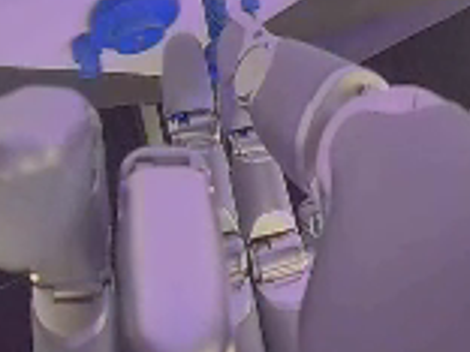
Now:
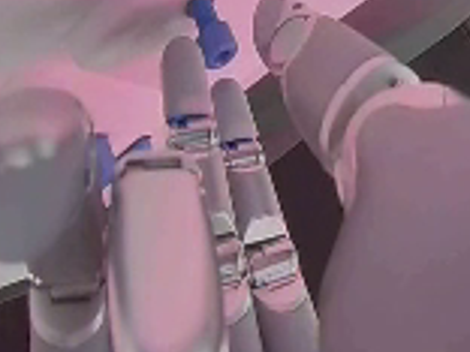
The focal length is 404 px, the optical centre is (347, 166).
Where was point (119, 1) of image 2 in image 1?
out of view
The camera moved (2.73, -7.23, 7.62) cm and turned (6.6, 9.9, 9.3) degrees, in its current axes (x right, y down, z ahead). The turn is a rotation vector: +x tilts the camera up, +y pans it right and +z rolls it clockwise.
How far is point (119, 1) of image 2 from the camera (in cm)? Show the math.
Match in image 1: out of view, so can't triangulate
Estimated depth: about 10.6 cm
